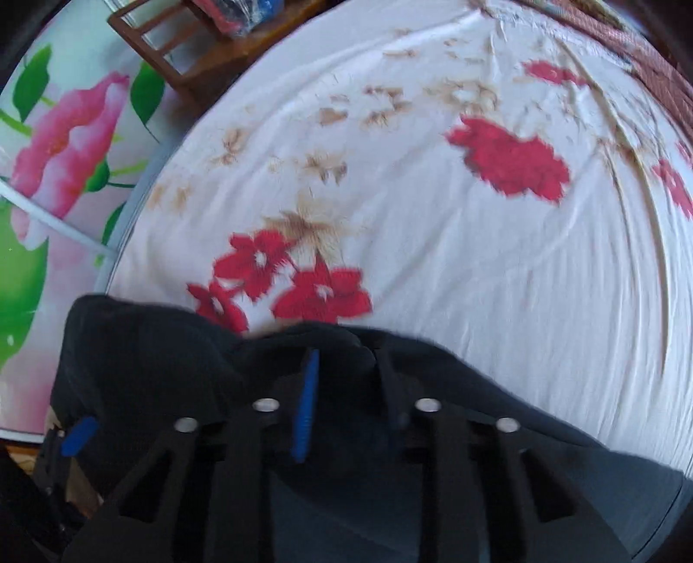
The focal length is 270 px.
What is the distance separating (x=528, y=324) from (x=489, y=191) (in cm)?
9.4

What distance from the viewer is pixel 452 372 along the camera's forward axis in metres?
0.11

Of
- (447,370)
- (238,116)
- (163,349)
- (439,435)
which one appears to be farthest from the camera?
(238,116)

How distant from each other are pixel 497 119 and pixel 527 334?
7.46 inches

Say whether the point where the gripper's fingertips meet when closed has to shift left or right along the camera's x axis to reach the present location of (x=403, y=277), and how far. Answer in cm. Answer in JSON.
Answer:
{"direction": "right", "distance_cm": 3.2}

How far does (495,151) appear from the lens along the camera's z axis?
0.17m

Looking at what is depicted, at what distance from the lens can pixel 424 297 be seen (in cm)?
14.7

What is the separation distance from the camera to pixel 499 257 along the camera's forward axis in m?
0.14

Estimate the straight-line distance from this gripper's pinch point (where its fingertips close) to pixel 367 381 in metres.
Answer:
0.01

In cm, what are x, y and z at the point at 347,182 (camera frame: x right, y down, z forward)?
(0.1, -7.8, 18.2)

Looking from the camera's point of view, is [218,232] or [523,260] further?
[218,232]

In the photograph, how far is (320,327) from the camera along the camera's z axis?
13.1 centimetres

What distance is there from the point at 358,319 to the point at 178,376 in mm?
116

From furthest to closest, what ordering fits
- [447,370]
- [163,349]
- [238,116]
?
[238,116], [163,349], [447,370]

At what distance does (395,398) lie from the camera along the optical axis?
8.0cm

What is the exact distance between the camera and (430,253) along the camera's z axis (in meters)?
0.15

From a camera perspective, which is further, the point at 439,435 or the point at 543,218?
the point at 543,218

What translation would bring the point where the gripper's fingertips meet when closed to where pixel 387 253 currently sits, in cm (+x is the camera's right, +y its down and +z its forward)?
(2.4, -5.9, 3.0)

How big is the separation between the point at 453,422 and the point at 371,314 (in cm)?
8.9

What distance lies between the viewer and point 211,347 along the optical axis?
0.446ft

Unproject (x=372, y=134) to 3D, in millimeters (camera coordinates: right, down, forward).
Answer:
(21, -128, 193)

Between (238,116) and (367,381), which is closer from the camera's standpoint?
(367,381)

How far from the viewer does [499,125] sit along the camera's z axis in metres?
0.17

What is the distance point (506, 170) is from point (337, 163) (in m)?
0.13

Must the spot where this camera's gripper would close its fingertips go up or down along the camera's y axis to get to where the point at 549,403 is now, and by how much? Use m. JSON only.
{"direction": "down", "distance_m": 0.029}

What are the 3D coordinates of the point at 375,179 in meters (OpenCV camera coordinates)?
(0.021, -0.079, 0.178)

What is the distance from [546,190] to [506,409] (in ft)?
0.52
